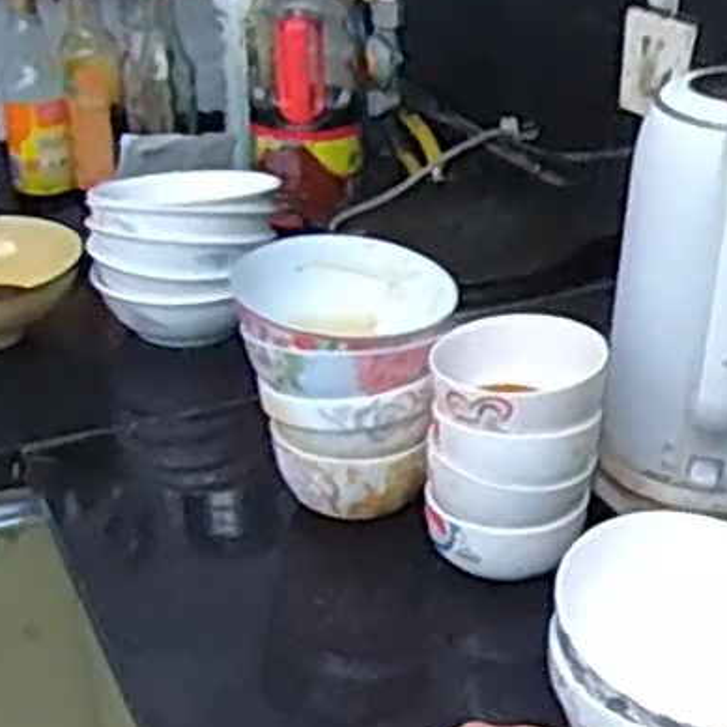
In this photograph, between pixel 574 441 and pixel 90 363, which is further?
pixel 90 363

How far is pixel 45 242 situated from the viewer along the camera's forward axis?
1183 mm

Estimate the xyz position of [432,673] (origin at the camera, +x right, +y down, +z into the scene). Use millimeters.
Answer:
(49, 221, 881)

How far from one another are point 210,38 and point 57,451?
62.0 cm

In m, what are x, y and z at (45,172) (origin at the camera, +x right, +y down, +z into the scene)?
(-0.333, -0.197, 1.348)

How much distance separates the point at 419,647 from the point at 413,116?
31.56 inches

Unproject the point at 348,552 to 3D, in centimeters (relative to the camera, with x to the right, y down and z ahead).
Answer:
(-1.1, 13.5, 89.4)

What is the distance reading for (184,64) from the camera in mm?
1432

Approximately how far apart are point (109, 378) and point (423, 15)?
1.873 feet

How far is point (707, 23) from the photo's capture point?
3.566 feet

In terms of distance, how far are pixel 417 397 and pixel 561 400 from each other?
3.92 inches

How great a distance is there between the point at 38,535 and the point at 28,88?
0.560 m

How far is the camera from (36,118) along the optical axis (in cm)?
135.2

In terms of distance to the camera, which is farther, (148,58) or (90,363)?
(148,58)

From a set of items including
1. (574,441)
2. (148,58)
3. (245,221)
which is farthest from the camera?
(148,58)

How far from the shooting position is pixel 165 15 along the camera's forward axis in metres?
1.401

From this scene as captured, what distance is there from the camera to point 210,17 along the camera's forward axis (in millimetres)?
1418

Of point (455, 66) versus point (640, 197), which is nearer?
point (640, 197)

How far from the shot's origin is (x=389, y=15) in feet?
4.840

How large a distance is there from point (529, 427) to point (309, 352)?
145mm

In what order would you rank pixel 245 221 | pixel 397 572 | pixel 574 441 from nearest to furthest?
pixel 574 441 → pixel 397 572 → pixel 245 221

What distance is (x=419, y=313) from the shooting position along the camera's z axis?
0.869 meters

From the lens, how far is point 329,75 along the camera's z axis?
1269 mm
